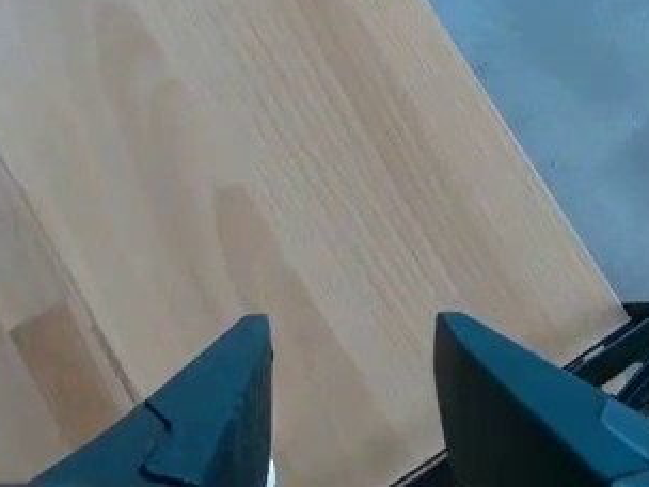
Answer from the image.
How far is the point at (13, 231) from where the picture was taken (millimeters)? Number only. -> 418
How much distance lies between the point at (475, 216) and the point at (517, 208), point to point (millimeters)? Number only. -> 20
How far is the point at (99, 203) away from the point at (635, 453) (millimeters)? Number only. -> 251
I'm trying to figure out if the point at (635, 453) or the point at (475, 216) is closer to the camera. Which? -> point at (635, 453)
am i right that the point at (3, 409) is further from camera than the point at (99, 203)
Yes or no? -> yes
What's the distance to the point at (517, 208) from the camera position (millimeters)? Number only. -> 307
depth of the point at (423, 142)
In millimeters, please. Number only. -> 305
